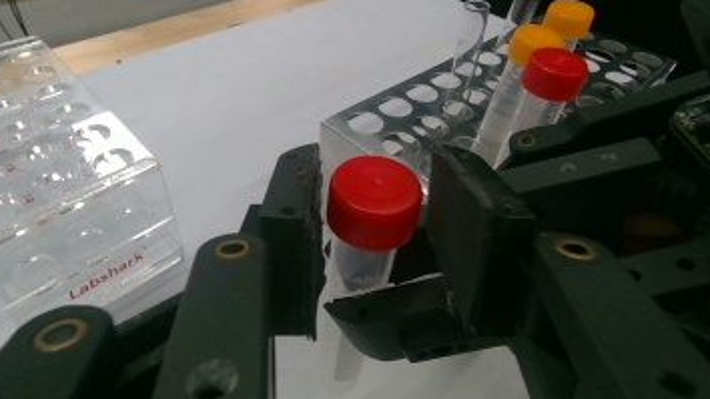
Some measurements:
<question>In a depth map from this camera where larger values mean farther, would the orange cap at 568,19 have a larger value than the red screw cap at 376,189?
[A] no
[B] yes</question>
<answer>B</answer>
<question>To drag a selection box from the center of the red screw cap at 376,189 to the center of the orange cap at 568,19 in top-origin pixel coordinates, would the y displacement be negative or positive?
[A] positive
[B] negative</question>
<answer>B</answer>
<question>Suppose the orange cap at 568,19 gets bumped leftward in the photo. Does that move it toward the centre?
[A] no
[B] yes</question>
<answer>B</answer>
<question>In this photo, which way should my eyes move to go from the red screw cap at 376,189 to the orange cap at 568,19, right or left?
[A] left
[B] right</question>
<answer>B</answer>
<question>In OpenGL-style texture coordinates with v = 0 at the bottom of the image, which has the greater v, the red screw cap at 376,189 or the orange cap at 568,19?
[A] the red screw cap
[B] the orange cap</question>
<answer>B</answer>
